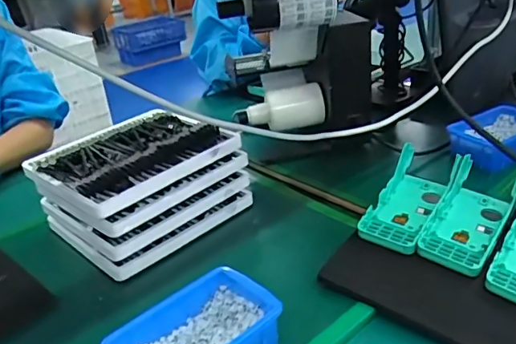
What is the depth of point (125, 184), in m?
0.629
